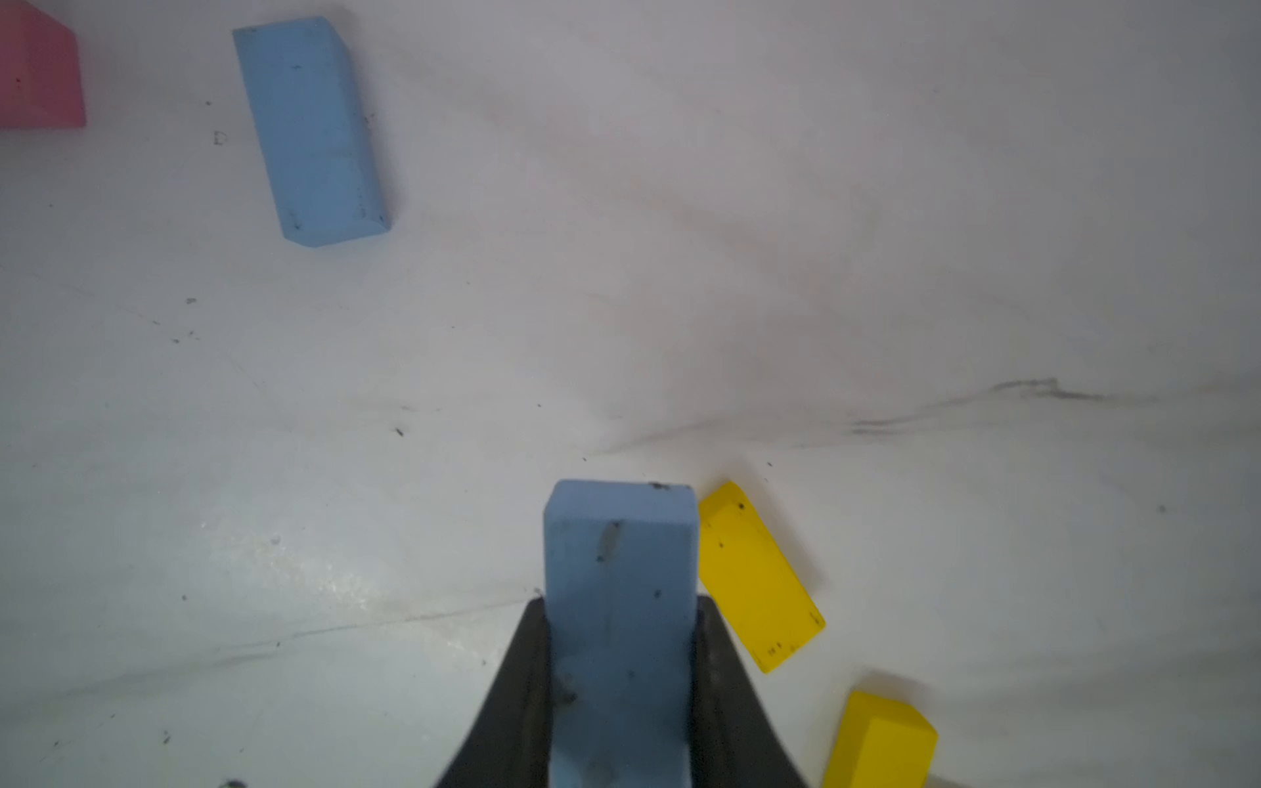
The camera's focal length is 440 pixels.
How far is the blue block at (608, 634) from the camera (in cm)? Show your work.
Physical span ≈ 2.6 cm
Edge pixels: (550, 634), (693, 634)
Span in the image = 693 - 550 = 143 px
Distance from the camera = focal length * physical span / span in the image = 440 * 2.6 / 143 = 8.0 cm
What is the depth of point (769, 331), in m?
0.17
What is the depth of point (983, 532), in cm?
19.0
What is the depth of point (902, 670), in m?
0.19
